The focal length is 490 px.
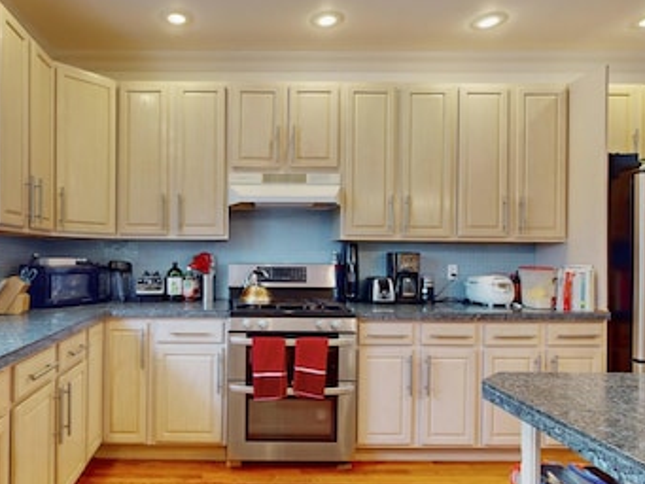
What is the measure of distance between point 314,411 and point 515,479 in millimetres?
1535

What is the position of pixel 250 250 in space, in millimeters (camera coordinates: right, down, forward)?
(-526, 61, 3362)

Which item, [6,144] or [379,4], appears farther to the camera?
[379,4]

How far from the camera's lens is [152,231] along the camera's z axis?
2.95 metres

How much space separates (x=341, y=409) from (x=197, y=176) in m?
1.63

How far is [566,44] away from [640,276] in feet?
5.28

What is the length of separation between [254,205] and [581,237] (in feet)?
6.43

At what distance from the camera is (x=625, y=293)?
10.0ft

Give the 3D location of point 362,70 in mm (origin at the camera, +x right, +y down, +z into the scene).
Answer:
(231, -1170, 3492)

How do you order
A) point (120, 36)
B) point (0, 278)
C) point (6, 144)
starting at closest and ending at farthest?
point (6, 144) < point (0, 278) < point (120, 36)

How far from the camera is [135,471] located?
2.51 metres

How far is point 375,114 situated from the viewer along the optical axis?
3218 mm

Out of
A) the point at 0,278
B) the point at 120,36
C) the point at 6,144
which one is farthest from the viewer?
the point at 120,36

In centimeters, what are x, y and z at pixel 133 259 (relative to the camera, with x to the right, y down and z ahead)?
(-132, 12, 319)

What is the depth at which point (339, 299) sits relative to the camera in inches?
132

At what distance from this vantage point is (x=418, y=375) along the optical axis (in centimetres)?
292

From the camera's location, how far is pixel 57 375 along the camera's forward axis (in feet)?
6.14

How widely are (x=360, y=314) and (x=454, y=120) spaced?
4.57 ft

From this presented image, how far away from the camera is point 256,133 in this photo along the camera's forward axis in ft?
10.1

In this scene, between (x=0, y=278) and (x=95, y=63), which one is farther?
(x=95, y=63)

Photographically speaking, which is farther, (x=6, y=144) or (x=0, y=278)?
(x=0, y=278)

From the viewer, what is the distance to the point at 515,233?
3353mm

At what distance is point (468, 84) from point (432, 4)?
619 millimetres
